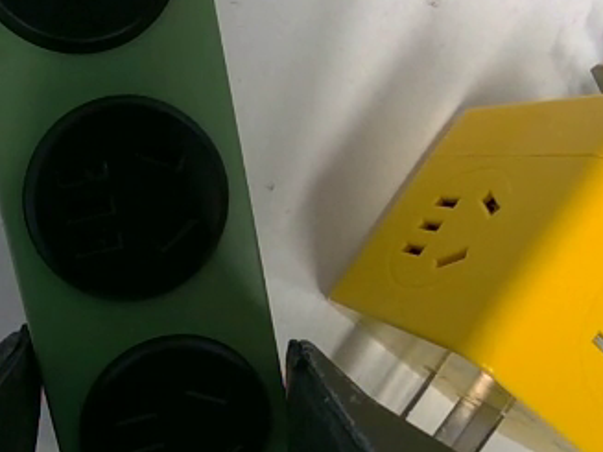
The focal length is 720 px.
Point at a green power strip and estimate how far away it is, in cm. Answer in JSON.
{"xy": [120, 202], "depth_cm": 12.8}
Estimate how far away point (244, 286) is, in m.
0.139
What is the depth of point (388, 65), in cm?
17.2
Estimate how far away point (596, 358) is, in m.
0.126
